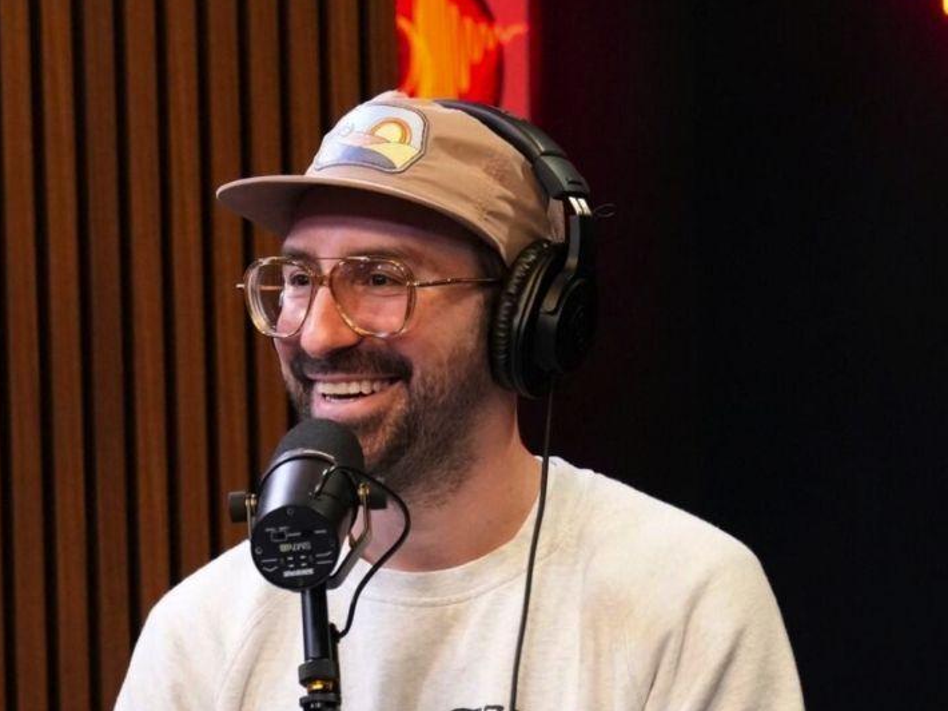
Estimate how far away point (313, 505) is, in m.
3.517
